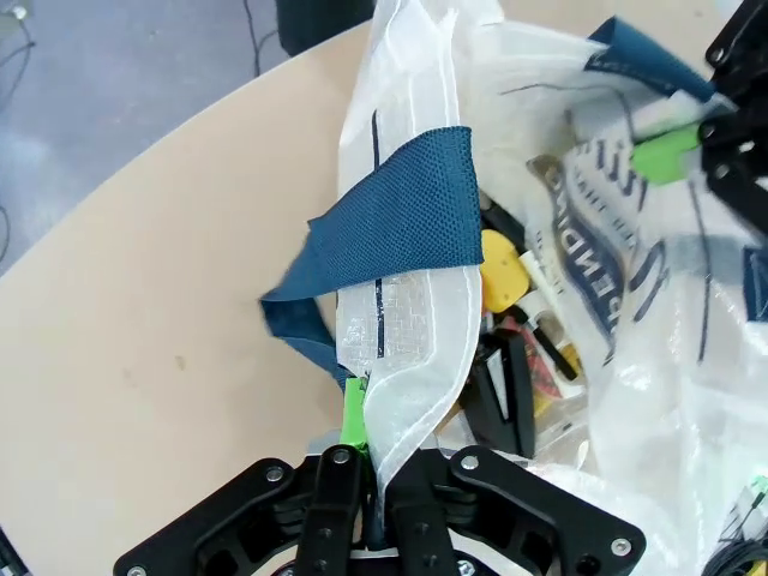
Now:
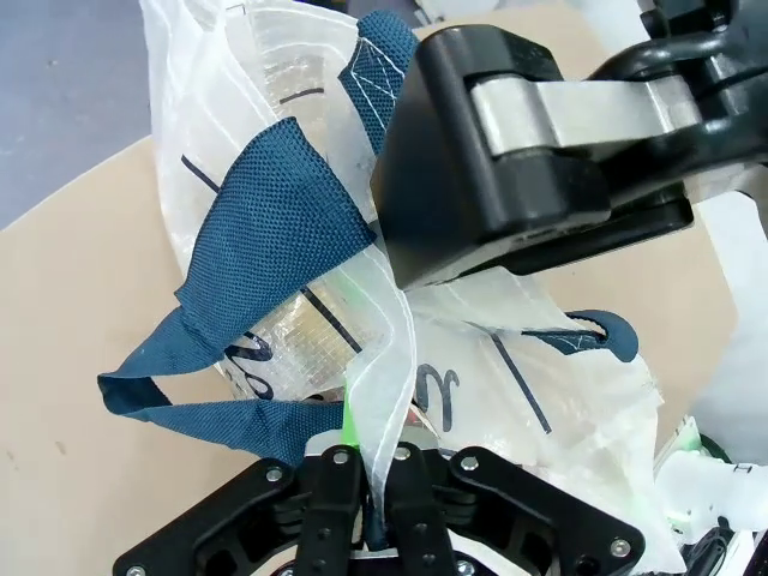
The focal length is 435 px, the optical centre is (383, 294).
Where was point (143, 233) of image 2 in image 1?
[274, 154]
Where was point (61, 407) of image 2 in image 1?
[189, 318]
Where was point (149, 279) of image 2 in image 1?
[280, 195]
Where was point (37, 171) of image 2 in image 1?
[149, 131]
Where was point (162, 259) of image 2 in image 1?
[293, 177]
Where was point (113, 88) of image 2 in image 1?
[219, 50]
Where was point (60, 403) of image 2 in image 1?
[188, 315]
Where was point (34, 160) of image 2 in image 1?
[144, 122]
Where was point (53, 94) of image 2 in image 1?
[158, 60]
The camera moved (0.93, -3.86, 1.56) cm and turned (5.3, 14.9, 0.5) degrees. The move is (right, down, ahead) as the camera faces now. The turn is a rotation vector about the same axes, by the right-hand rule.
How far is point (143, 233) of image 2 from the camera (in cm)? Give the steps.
In image 1: (274, 154)
Lens distortion: too large to triangulate
Depth ≈ 31.7 cm
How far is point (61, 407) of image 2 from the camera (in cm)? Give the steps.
In image 1: (189, 318)
Lens distortion: too large to triangulate
Depth ≈ 27.6 cm
